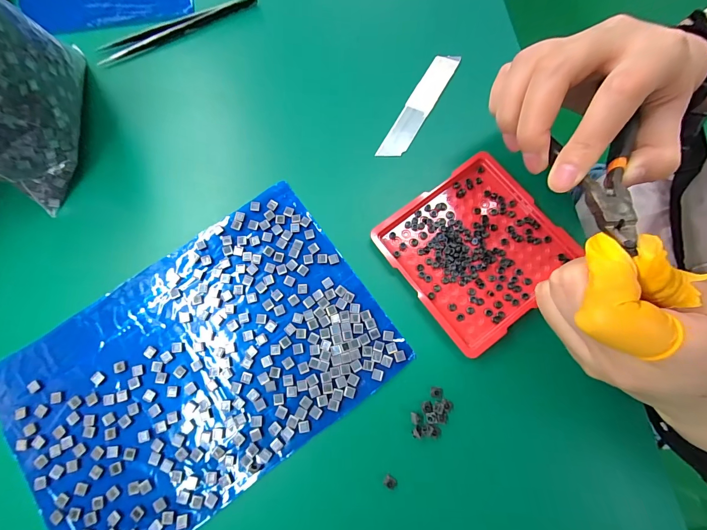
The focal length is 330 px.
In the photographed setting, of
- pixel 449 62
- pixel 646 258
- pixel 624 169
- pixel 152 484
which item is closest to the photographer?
pixel 646 258

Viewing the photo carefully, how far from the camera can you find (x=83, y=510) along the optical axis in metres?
0.190

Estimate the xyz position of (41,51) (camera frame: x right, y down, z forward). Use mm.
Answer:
(-193, -132, 206)

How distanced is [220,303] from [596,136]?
0.723 feet

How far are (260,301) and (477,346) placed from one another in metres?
0.138

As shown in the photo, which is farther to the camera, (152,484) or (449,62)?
(449,62)

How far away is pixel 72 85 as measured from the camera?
9.08 inches

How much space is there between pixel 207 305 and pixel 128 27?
0.793 feet

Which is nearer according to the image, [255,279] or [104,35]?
[255,279]

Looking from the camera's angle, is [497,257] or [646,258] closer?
[646,258]

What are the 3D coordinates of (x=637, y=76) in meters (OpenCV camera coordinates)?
(0.115, -0.076, 0.133)

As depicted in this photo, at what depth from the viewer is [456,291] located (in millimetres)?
212

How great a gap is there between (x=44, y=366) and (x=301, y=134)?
529mm

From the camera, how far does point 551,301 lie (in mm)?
154

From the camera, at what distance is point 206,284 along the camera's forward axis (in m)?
0.219

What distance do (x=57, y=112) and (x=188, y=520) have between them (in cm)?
26.2

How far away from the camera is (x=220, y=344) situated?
211mm

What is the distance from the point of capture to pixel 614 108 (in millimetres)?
136

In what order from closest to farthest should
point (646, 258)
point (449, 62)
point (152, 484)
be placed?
point (646, 258) < point (152, 484) < point (449, 62)

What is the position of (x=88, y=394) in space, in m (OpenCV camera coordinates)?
(-0.163, 0.080, 0.205)

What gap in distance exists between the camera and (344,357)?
204 millimetres

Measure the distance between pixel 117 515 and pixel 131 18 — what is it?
35.8 cm

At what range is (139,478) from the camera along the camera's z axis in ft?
0.635
